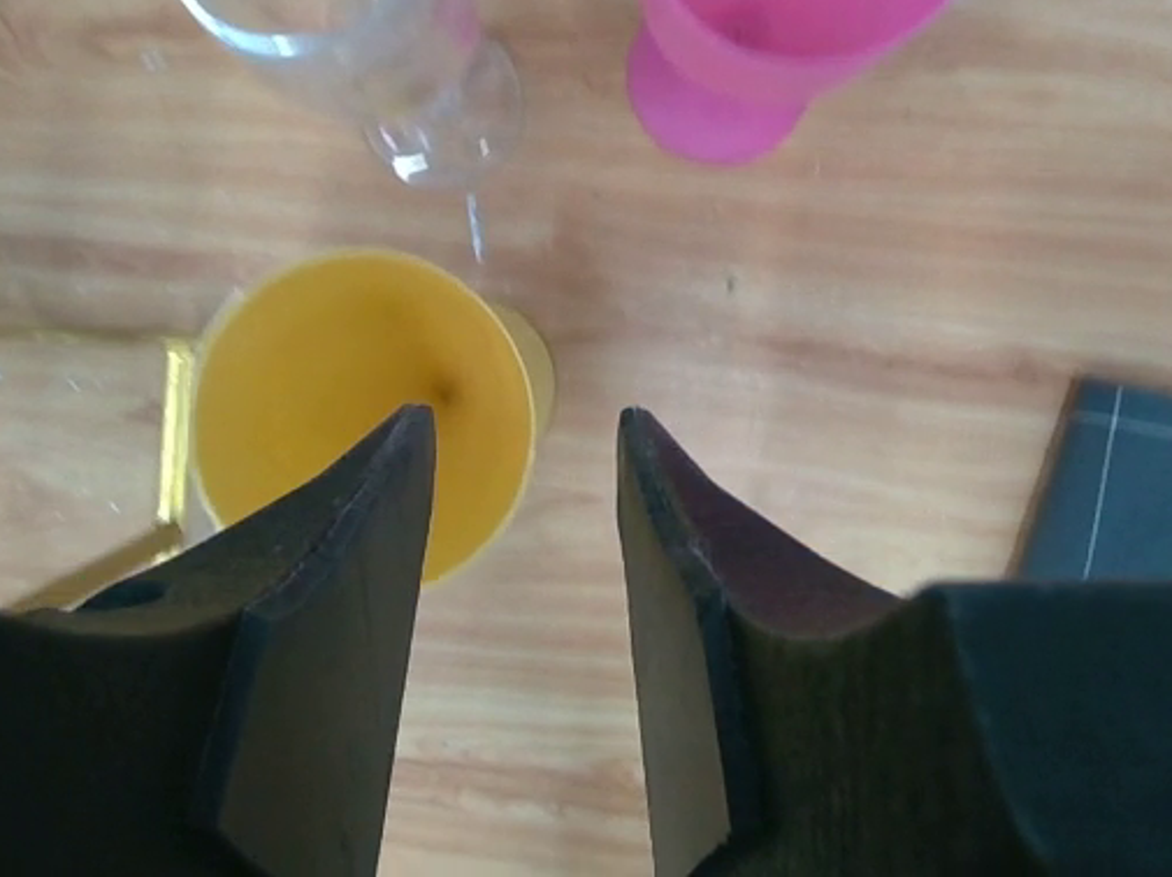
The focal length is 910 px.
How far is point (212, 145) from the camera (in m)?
0.380
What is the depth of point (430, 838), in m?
0.374
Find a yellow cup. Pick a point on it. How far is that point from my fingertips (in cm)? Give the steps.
Where the fingertips would meet: pixel (522, 433), depth ≈ 14.9 cm
Yellow cup: pixel (370, 309), depth ≈ 24.3 cm
Forward = object depth - fingertip depth = 24.3 - 14.9 = 9.4 cm
Right of the fingertips ≈ -4.5 cm
Down from the fingertips ≈ -2.1 cm
Distance = sqrt(forward^2 + right^2 + down^2) = sqrt(9.4^2 + (-4.5)^2 + (-2.1)^2) = 10.6 cm
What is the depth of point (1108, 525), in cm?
34.2
